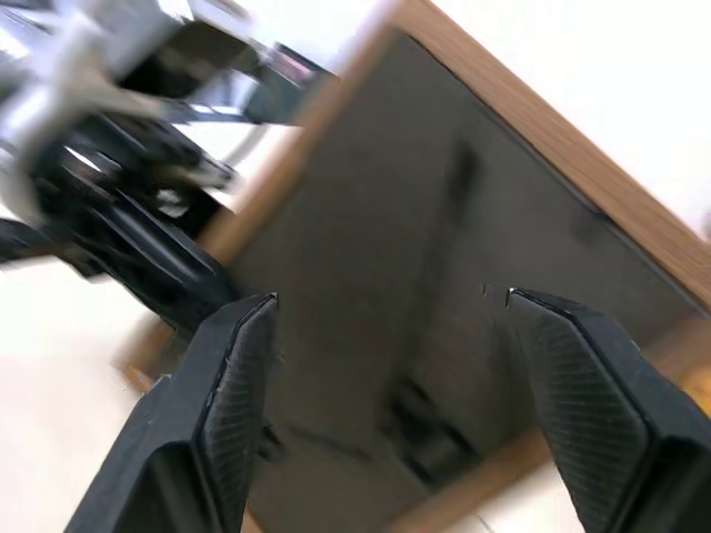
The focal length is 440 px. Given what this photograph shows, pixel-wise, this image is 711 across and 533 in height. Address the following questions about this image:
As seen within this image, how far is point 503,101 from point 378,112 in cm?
4.1

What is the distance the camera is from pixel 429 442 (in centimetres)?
16.3

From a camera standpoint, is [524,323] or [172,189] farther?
[172,189]

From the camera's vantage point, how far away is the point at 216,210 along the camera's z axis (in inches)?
7.31

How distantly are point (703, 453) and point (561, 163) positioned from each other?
3.60 inches

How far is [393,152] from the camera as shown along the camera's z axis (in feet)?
0.491

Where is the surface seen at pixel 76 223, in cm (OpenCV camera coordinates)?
(-9.1, -1.4, 14.4)

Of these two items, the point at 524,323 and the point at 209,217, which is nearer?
the point at 524,323

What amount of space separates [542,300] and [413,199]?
0.068 metres

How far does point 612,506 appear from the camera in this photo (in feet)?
0.213

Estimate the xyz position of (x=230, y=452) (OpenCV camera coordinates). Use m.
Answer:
(-0.018, 0.028, 0.066)

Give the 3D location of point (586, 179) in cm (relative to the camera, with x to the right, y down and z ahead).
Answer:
(6.8, -2.5, 12.5)

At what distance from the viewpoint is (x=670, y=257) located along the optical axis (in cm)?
11.9

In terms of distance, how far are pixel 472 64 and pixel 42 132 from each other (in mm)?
134

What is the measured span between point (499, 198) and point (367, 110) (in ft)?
0.178

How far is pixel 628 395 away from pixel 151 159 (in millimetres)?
143

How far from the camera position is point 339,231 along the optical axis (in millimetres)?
160

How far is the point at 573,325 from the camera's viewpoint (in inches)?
3.01

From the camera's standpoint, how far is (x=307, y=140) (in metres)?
0.160

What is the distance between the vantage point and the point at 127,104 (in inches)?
5.60

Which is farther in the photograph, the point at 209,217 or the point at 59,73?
the point at 209,217
